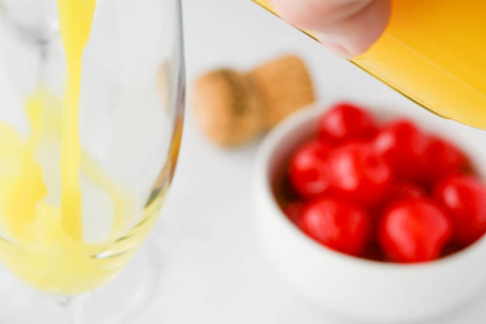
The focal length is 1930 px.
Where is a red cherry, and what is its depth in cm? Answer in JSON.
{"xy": [414, 231], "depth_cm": 57.3}
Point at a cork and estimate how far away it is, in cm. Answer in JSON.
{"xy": [249, 98], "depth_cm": 64.7}
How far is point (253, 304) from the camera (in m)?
0.599
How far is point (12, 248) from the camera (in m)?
0.510
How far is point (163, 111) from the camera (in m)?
0.510
